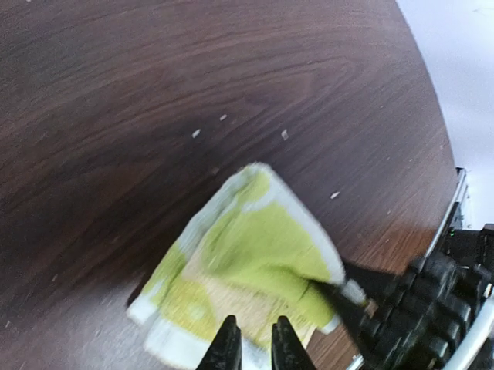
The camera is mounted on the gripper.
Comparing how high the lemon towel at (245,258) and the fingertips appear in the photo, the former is higher.
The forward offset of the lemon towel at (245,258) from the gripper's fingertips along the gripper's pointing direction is 1.7 inches.
